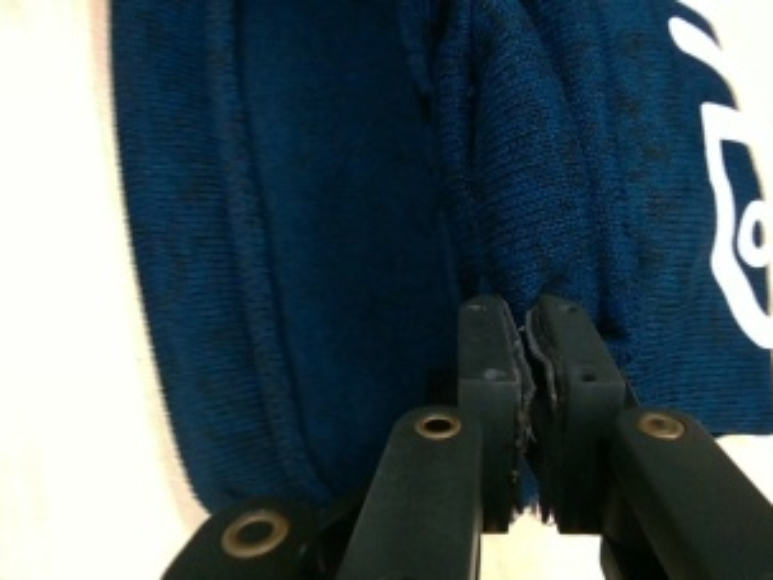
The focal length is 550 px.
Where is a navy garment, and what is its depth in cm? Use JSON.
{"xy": [397, 156], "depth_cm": 17.4}
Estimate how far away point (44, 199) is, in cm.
14.6
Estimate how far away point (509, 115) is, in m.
0.13
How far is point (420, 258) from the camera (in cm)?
17.0
